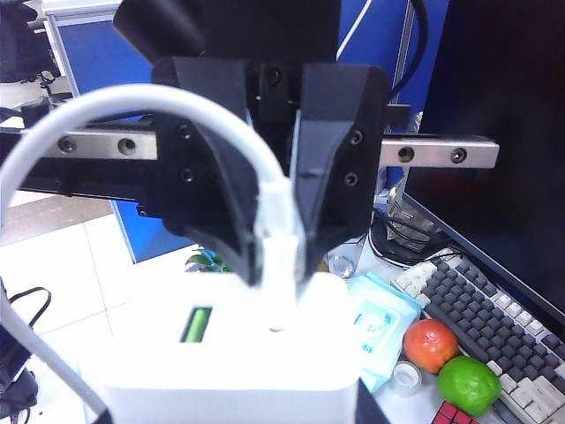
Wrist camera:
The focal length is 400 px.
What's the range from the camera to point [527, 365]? around 591 mm
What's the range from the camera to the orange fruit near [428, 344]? around 593 mm
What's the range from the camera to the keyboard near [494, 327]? around 638 mm
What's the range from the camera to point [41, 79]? around 2552 mm
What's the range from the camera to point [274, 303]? around 88 mm
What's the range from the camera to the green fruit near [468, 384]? around 540 mm
